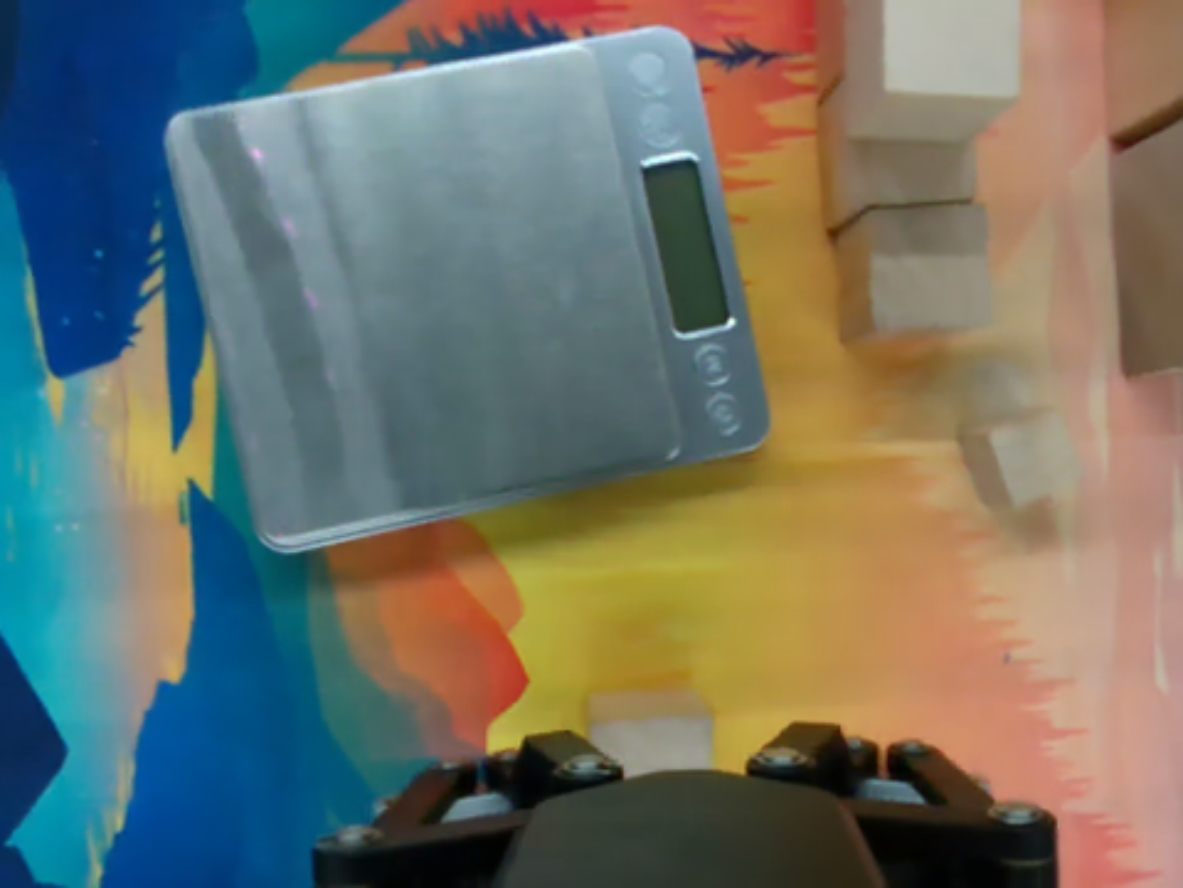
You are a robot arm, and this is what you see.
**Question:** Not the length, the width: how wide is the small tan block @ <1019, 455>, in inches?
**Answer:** About 1.0 in

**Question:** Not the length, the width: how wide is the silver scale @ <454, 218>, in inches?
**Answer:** About 4.9 in

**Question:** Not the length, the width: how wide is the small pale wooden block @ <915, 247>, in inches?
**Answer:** About 1.4 in

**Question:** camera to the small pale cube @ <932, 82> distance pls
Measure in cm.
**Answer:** About 23.5 cm

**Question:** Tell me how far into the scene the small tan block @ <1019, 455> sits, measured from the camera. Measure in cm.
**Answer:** About 28.6 cm

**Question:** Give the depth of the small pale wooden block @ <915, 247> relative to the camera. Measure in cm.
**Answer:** About 26.7 cm

